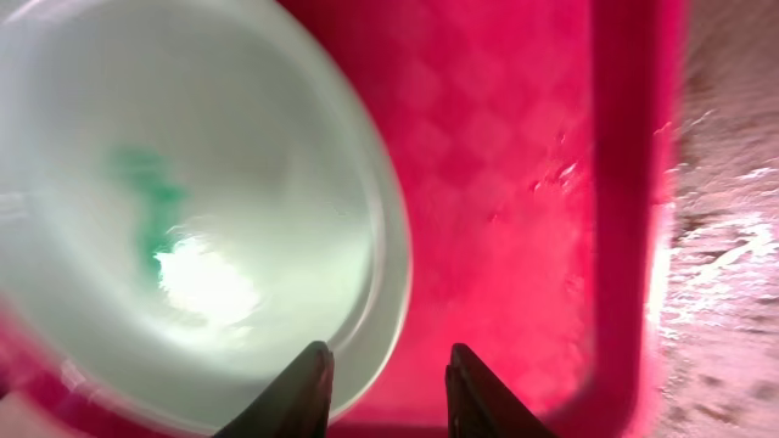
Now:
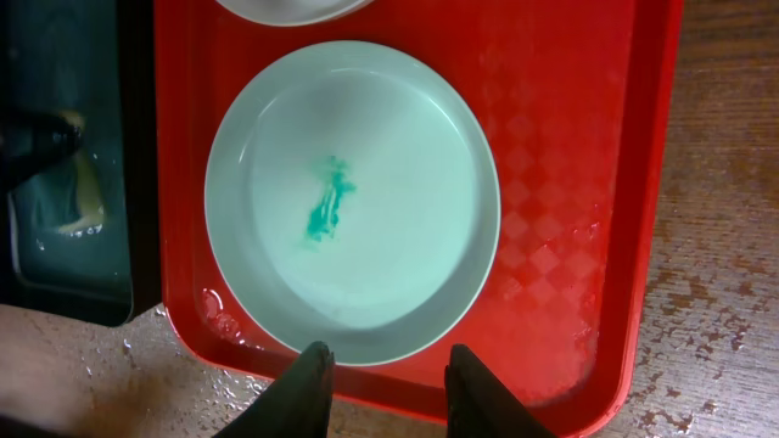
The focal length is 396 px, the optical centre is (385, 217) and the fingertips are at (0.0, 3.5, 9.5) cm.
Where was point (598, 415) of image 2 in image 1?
[615, 430]
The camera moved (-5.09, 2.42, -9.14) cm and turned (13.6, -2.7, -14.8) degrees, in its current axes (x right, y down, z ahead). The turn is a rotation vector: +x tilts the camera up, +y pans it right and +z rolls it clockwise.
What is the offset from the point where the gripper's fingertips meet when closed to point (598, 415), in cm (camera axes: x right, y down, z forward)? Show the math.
Same point in image 1: (615, 430)
Lens distortion: small
Without the rotation = (615, 430) rotated by (-13.6, 2.7, 14.8) degrees = (600, 654)
Shift in y = 654 - 415 = 239 px
Pixels from centre = 654 - 217 = 437 px
Depth = (focal length × move down - pixels from centre × move ahead) / shift = (396 × 2.42 - 437 × (-9.14)) / 239 = (958.32 - (-3994.18)) / 239 = 4952.5 / 239 = 20.7 cm
Right of the camera ≈ 11.2 cm
Down from the camera ≈ 10.5 cm
From the fingertips = (right, down, depth) - fingertips = (11.2, 10.5, 20.7) - (0.0, 3.5, 9.5) = (11.2, 7.0, 11.2) cm
Is that point where the fingertips would close? no
